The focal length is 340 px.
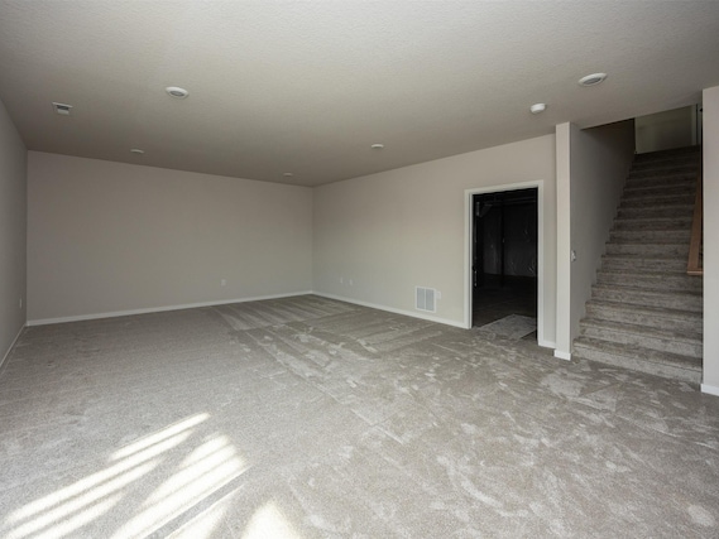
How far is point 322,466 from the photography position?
1867 mm

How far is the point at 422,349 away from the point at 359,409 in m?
1.63

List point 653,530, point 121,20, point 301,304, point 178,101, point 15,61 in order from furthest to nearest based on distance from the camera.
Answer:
point 301,304 → point 178,101 → point 15,61 → point 121,20 → point 653,530

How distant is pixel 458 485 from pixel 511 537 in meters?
0.33

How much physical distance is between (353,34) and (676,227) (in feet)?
14.8

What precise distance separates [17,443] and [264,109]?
3.08 metres

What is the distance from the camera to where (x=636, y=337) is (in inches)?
143

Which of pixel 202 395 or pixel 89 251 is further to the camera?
pixel 89 251

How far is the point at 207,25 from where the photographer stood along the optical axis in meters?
1.95

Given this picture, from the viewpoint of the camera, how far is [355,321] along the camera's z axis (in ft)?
17.3

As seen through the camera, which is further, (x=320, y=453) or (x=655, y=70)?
(x=655, y=70)

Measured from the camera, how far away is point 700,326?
348 centimetres

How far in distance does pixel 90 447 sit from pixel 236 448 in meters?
0.89

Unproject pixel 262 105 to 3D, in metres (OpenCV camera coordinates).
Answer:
(-0.90, -1.51, 3.09)

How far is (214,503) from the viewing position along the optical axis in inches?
62.0

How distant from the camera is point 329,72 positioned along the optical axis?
2524 mm

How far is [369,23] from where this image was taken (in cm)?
198

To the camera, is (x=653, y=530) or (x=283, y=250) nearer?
(x=653, y=530)

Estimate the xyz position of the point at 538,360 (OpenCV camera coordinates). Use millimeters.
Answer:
(1842, 940, 3633)

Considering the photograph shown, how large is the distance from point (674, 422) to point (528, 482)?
4.70ft

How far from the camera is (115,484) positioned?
1.67 metres

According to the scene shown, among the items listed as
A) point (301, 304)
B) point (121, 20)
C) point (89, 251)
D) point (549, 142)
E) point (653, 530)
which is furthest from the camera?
point (301, 304)

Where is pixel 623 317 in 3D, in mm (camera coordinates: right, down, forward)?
(2882, 526, 3907)
